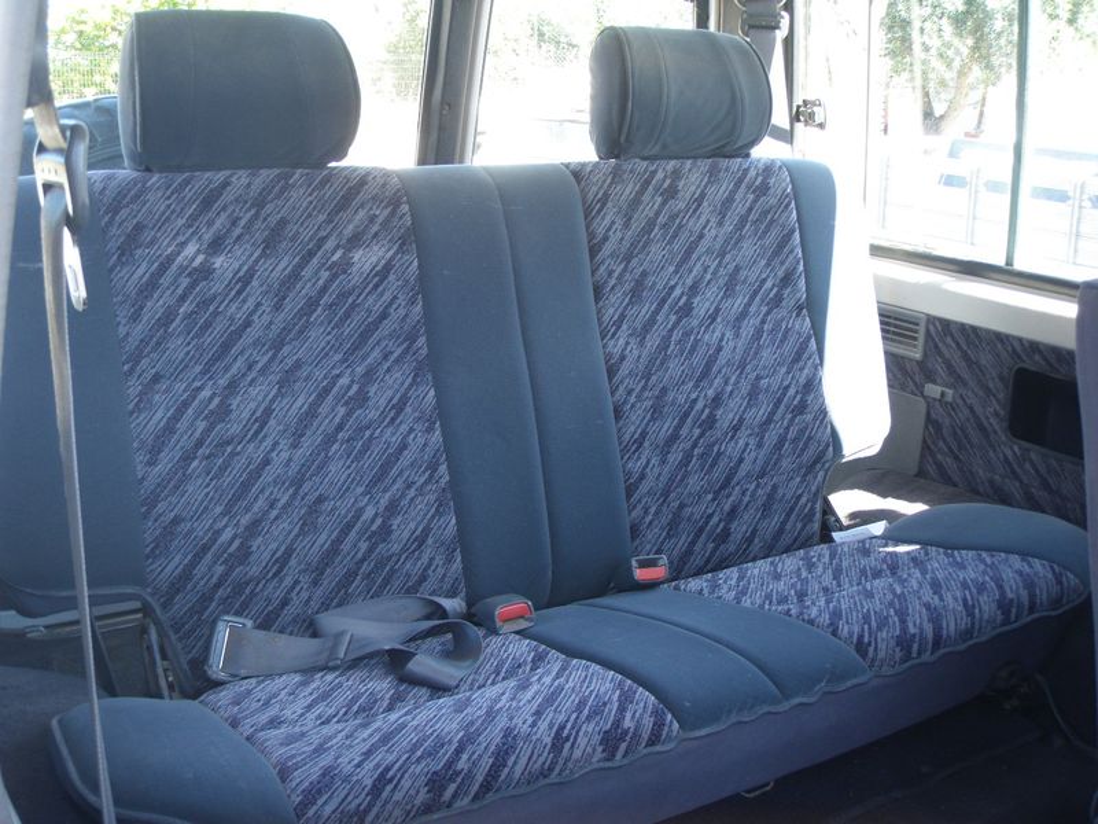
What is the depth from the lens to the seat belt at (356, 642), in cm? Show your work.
Edge pixels: (211, 633), (482, 644)
Physical size across the view ≈ 27.7 cm
Size in pixels = √((482 − 211)² + (644 − 633)²) = 271 px
Focal length ≈ 1200 px
Depth = focal length × physical size / size in pixels = 1200 × 27.7 / 271 = 122.7 cm
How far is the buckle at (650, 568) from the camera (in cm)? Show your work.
Edge pixels: (631, 570), (669, 571)
Physical size across the view ≈ 4.7 cm
Size in pixels = √((669 − 631)² + (571 − 570)²) = 38 px
Depth = focal length × physical size / size in pixels = 1200 × 4.7 / 38 = 148.4 cm
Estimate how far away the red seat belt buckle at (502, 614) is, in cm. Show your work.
Edge pixels: (471, 617), (534, 610)
Physical size across the view ≈ 7.1 cm
Size in pixels = √((534 − 471)² + (617 − 610)²) = 63 px
Depth = focal length × physical size / size in pixels = 1200 × 7.1 / 63 = 135.2 cm
